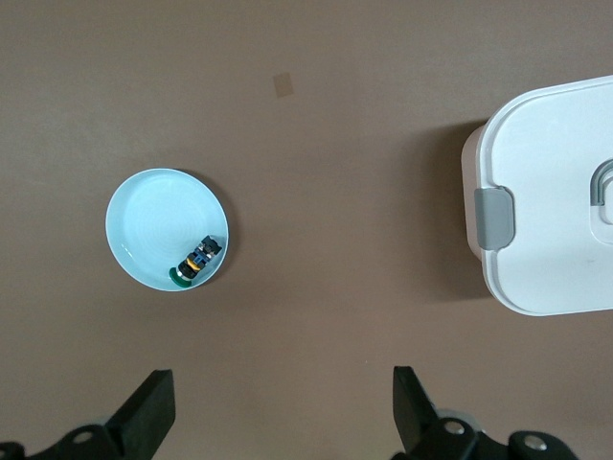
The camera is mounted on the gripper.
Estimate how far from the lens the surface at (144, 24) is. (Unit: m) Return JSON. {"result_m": 0.506}
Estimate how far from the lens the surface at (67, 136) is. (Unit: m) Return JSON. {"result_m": 0.546}
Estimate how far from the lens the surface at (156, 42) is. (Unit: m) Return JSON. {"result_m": 0.510}
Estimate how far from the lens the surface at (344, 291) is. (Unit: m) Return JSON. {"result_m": 0.571}
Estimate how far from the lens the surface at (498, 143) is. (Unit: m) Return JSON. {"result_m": 0.363}
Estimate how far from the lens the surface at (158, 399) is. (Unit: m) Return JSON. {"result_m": 0.135}
